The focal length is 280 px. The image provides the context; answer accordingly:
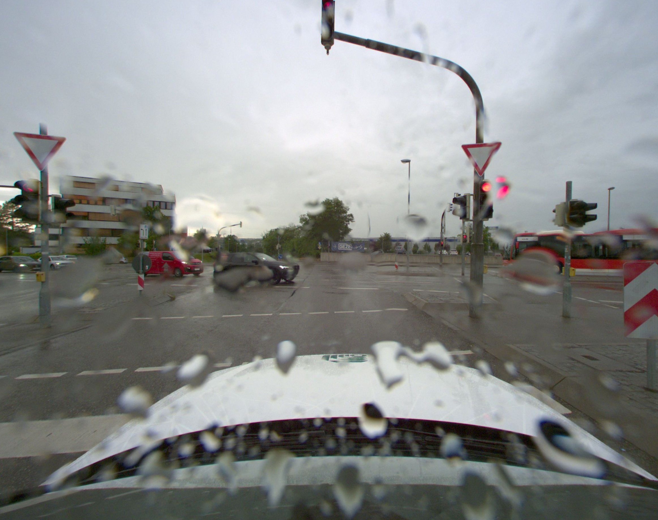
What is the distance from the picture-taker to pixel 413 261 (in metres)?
34.8

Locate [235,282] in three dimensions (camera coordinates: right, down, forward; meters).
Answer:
(-4.95, 1.19, 14.92)

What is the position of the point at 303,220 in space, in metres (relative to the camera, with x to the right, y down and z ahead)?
(-5.24, -8.36, 58.31)

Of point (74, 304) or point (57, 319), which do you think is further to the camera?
point (74, 304)

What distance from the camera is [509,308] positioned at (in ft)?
23.9

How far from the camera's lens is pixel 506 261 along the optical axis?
20541 mm

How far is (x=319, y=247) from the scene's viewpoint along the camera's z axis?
47.9 metres

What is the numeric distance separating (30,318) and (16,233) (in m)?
111

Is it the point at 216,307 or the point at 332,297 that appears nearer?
the point at 216,307

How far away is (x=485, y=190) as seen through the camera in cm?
591

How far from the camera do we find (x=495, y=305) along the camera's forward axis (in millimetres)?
7352

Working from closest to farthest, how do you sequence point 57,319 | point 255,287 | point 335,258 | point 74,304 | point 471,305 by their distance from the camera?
point 471,305, point 57,319, point 74,304, point 255,287, point 335,258

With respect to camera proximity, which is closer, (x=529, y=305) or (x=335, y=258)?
(x=529, y=305)

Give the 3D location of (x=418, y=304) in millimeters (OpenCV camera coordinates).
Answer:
(2459, 1211, 7494)

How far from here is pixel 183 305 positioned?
8.71 meters

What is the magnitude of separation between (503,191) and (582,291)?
12.5 ft

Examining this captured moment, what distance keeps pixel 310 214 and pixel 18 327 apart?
158ft

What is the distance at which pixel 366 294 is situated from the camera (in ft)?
31.9

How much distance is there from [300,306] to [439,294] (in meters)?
4.48

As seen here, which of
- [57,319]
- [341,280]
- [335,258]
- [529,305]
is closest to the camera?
[57,319]

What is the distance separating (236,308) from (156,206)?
6046 centimetres

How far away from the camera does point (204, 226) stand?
130 feet

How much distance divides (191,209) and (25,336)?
36256 millimetres
